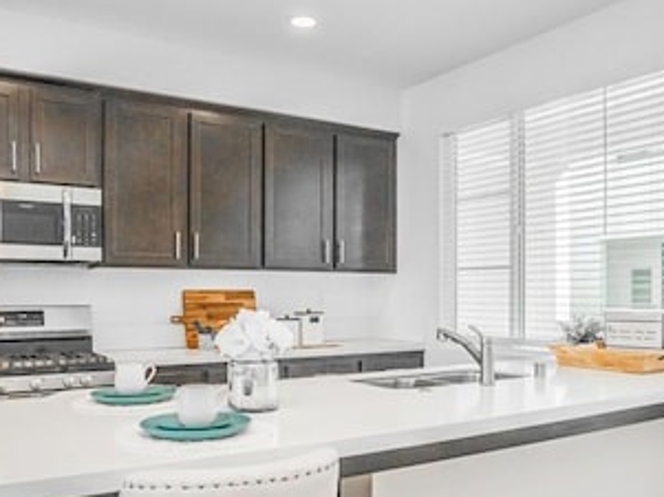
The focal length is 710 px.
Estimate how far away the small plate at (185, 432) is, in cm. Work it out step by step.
Edge pixels: (139, 428), (249, 424)
True size ≈ 26.6 cm
Apparent size = √((249 − 139)² + (428 − 424)²) = 110 px
Distance from the camera = focal length × true size ÷ apparent size = 710 × 26.6 ÷ 110 = 171.7 cm
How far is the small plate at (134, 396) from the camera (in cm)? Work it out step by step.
Edge pixels: (91, 398), (174, 392)
True size ≈ 25.7 cm
Apparent size = √((174 − 91)² + (398 − 392)²) = 83 px
Distance from the camera = focal length × true size ÷ apparent size = 710 × 25.7 ÷ 83 = 219.8 cm
